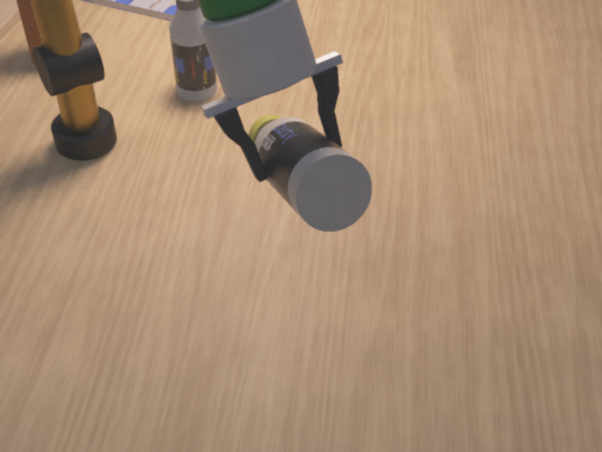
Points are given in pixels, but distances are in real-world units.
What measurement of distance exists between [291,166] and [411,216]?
0.479 m

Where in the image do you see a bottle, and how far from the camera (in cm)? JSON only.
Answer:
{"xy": [191, 54], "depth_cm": 103.4}

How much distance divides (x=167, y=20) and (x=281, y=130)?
0.793 meters

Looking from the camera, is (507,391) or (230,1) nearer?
(230,1)

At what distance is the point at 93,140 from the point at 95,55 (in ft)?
0.343

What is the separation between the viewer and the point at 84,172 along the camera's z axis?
0.976 meters

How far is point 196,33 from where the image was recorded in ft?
3.339

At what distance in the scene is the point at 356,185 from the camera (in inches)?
17.97

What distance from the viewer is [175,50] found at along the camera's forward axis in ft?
3.411

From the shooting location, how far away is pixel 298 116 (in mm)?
1058

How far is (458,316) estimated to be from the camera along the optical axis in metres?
0.816

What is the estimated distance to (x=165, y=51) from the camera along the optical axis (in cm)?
117.0

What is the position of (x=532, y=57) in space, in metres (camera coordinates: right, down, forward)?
(0.325, -0.236, 1.158)

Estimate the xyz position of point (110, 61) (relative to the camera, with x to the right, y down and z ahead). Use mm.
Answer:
(-266, -229, 1151)

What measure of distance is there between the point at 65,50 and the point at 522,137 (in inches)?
21.79

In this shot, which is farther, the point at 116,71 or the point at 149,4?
the point at 149,4

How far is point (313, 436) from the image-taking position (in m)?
0.718

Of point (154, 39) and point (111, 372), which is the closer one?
point (111, 372)
